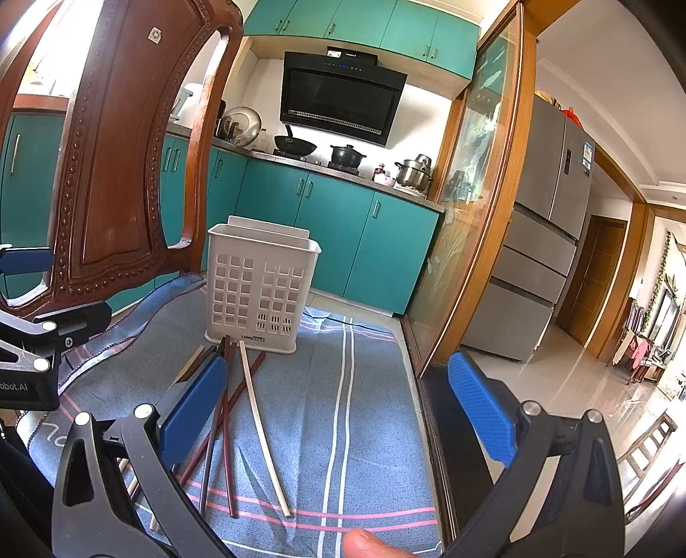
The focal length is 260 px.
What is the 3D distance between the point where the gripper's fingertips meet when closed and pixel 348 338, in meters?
0.280

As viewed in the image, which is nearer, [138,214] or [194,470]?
[194,470]

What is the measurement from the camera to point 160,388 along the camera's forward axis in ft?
0.669

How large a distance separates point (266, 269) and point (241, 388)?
136 millimetres

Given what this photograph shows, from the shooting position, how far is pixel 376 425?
0.825ft

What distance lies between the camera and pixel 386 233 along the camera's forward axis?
1475 millimetres

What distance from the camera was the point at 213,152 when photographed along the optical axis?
1023 millimetres

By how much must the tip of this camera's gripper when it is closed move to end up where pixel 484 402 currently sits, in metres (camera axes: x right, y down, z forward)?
(0.049, 0.006, -0.056)

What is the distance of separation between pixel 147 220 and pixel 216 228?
102 mm

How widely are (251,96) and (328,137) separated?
0.720 m

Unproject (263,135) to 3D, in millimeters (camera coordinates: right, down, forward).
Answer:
(-545, -1038, 1649)

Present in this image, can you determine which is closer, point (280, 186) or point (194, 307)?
point (194, 307)

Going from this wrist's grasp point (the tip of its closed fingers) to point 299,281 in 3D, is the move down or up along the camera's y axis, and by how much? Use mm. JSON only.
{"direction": "up", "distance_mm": 34}

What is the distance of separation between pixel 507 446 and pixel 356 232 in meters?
1.466

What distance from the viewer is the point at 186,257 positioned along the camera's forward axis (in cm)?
37.2

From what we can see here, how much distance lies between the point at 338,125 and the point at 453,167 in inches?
33.37

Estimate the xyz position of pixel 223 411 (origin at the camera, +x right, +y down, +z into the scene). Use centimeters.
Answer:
(-11.2, 12.8, 21.5)

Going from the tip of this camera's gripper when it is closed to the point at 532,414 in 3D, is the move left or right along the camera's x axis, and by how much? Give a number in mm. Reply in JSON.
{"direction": "right", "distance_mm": 59}

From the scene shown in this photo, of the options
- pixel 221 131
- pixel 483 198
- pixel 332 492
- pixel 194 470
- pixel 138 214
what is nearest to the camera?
pixel 194 470

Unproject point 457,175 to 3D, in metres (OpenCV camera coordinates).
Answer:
(0.705, -0.616, 1.369)

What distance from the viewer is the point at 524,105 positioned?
0.752m

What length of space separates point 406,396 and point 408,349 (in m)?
1.114

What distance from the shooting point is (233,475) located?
0.502 feet

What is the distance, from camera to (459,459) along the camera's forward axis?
672 millimetres

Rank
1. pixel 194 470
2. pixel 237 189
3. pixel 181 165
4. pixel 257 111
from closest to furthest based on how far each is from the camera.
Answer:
pixel 194 470 → pixel 181 165 → pixel 237 189 → pixel 257 111

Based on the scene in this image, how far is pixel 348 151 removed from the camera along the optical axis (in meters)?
1.533

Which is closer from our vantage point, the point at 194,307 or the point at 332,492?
the point at 332,492
